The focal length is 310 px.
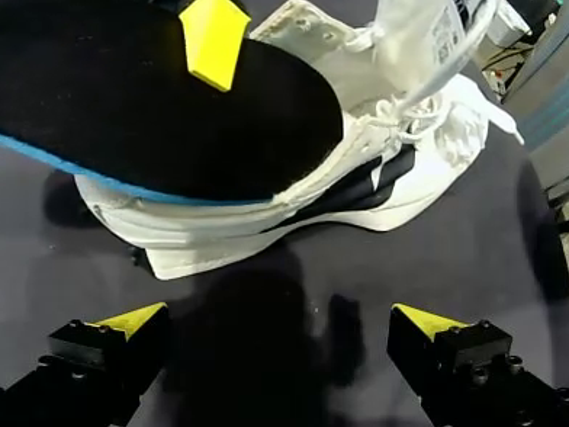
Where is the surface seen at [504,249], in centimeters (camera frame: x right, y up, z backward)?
(19.4, -3.5, -22.0)

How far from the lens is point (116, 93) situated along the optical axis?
0.255 feet

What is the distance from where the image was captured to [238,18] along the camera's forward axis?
0.105 metres

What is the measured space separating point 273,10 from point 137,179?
11.23 inches

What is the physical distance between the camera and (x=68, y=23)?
0.064 m

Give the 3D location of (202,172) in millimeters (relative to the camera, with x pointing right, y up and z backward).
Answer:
(-27, 14, -99)

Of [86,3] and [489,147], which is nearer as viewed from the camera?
[86,3]

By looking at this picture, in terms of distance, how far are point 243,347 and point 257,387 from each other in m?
0.028

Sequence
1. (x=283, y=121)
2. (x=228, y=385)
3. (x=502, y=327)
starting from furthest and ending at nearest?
(x=502, y=327) → (x=228, y=385) → (x=283, y=121)

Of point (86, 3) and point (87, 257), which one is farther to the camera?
point (87, 257)

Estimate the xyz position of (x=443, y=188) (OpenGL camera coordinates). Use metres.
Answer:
(0.110, 0.016, -0.193)

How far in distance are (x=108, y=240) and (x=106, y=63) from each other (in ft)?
0.493

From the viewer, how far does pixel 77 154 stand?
0.226 feet

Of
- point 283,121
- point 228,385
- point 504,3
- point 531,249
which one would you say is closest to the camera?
point 283,121

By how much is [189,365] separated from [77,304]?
9.0cm

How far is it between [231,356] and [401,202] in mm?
146

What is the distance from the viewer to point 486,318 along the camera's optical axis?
0.200 m

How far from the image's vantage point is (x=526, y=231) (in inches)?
8.98

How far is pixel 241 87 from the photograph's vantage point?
113 mm

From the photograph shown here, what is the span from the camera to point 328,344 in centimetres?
18.7

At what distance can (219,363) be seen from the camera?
176mm

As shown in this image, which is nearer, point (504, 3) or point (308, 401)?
point (308, 401)

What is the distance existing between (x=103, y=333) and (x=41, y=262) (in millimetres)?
168
